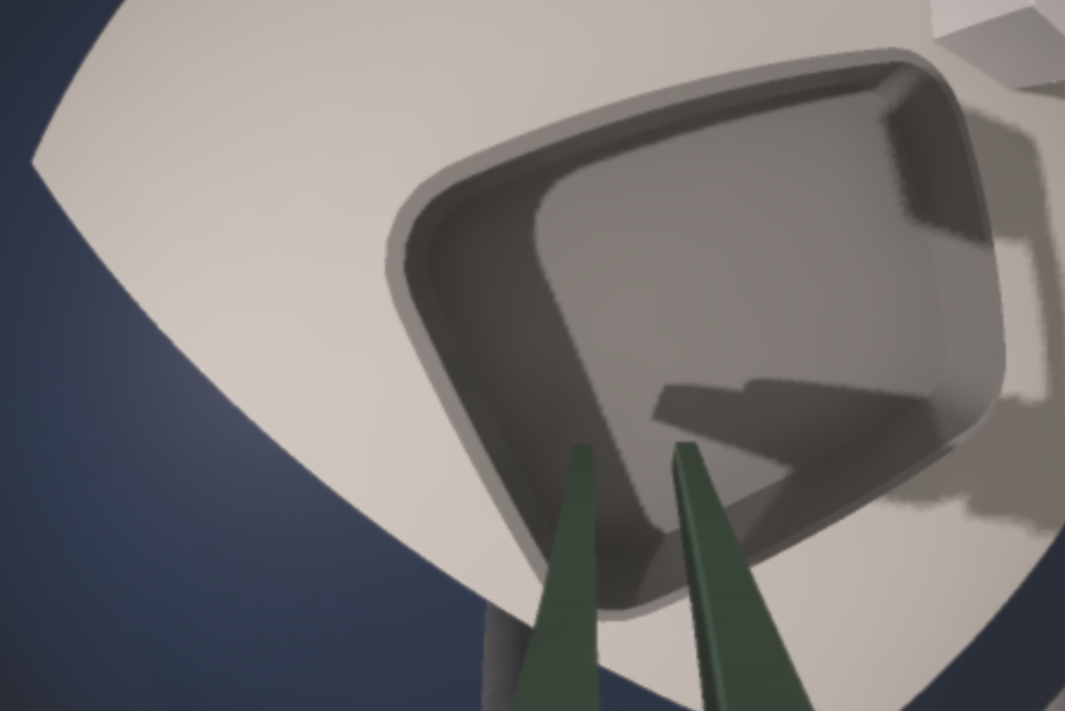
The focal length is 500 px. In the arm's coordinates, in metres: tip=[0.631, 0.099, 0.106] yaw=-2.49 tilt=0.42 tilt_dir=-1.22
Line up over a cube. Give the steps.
Cube: pixel (1002, 38)
Going straight down, the gripper lands at: (613, 419)
Offset right in the picture ≈ 0.135 m
Offset up in the picture ≈ 0.136 m
Picture right, in the arm's axes = (cos(yaw), sin(yaw)) = (cos(-2.49), sin(-2.49)) = (-0.795, -0.606)
Picture up, in the arm's axes = (-sin(yaw), cos(yaw)) = (0.606, -0.795)
Move = offset right × picture right + offset up × picture up = 0.135 × (-0.795, -0.606) + 0.136 × (0.606, -0.795) = (-0.025, -0.190) m
Target = tip + move = (0.631, 0.099) + (-0.025, -0.190) = (0.606, -0.091) m
Distance to move = √((-0.025)² + (-0.190)²) = 0.192 m
Lined up before moving (within 0.02 m)? 0.192 ≥ 0.02, so no
